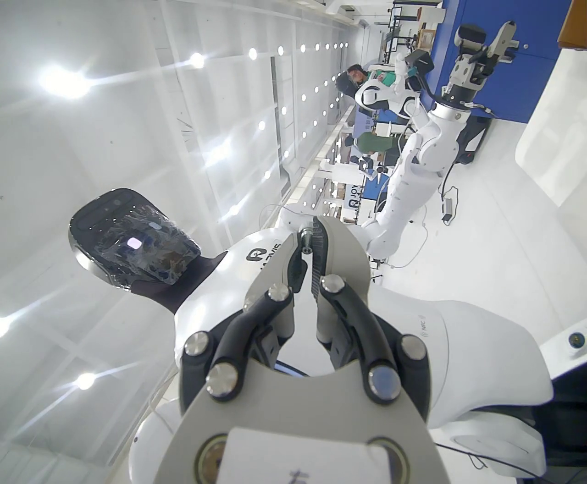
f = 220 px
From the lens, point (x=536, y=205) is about 4.5 feet away.
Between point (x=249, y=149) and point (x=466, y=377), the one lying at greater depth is point (x=249, y=149).
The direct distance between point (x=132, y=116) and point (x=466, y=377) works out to 12.0 feet.
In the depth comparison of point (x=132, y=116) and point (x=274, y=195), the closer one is point (x=132, y=116).
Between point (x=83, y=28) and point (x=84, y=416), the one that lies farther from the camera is point (x=84, y=416).
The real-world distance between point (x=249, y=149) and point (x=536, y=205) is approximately 14.5 feet.
